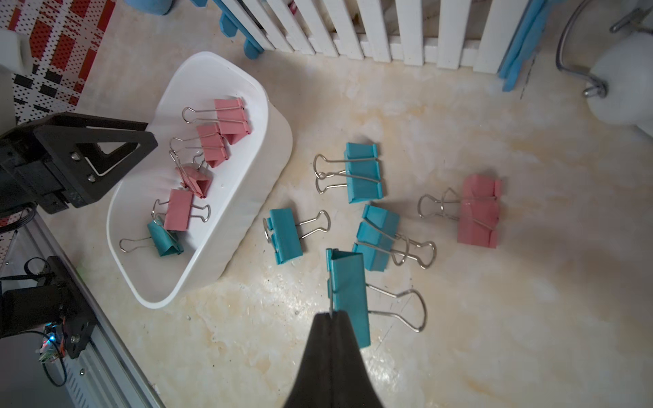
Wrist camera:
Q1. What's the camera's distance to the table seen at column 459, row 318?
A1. 18.3 cm

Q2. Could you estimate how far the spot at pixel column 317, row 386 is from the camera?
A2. 6.2 cm

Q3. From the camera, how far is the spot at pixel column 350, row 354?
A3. 7.3 cm

